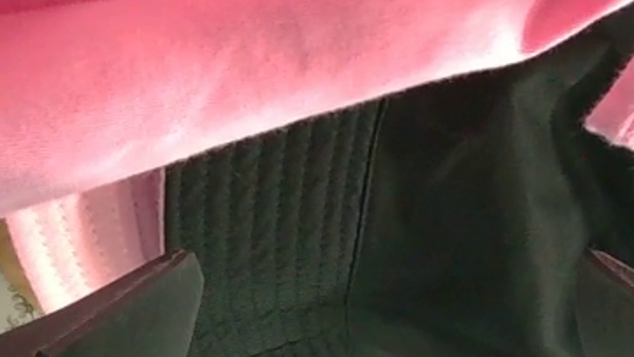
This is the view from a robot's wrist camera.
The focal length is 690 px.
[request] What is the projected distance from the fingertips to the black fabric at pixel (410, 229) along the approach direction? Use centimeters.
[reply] 3.8cm
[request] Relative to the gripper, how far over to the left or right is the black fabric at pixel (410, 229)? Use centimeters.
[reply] 0.6cm to the right
